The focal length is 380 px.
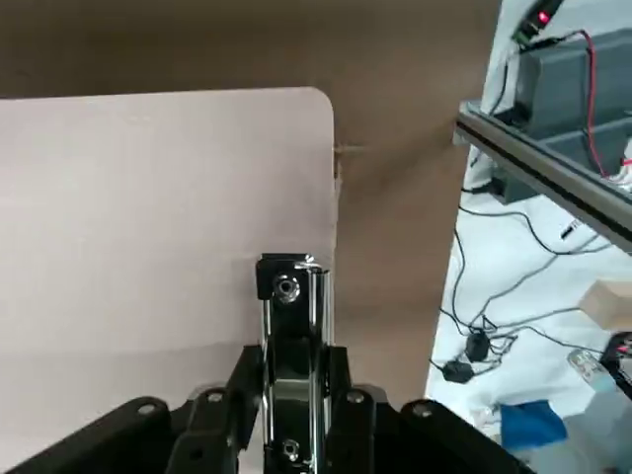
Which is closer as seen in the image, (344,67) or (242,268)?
(242,268)

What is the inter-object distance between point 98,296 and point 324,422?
106 millimetres

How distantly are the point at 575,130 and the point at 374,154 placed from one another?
1.194ft

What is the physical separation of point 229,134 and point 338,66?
498mm

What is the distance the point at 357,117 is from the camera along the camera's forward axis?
63.1 cm

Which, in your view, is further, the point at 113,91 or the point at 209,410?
the point at 113,91

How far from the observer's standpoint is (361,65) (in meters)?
0.587

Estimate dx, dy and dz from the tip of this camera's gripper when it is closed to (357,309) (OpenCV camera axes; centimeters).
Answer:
(10.1, 10.4, 72.6)

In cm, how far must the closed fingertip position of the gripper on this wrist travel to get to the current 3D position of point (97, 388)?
9.1

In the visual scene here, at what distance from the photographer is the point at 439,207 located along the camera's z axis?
76.9 cm

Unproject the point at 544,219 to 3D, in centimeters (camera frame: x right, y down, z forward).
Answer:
(50.7, -5.1, 85.0)

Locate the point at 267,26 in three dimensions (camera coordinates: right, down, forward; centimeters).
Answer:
(-7.1, -30.3, 53.2)

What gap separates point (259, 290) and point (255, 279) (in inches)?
0.55

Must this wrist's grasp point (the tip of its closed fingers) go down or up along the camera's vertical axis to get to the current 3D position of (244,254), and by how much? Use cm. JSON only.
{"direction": "up", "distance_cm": 4.6}

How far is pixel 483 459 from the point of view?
0.273 ft

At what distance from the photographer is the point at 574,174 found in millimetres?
449

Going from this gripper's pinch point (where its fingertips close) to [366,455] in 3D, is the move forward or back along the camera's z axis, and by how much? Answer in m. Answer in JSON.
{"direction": "back", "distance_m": 0.078}

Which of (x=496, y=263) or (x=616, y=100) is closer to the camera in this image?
(x=616, y=100)

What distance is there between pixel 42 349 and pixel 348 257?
0.652 meters

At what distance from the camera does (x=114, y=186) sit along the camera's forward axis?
148 millimetres

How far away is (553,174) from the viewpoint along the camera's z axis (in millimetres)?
466

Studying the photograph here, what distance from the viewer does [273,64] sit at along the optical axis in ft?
1.839

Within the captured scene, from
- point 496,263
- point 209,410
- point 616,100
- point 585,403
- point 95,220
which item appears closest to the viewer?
point 209,410

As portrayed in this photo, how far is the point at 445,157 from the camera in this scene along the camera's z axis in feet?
2.320

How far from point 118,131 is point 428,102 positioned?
59.4cm

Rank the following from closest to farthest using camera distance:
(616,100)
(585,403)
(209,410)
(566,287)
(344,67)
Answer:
1. (209,410)
2. (344,67)
3. (616,100)
4. (566,287)
5. (585,403)

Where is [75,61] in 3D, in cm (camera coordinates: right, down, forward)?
(-32.5, -24.3, 50.9)
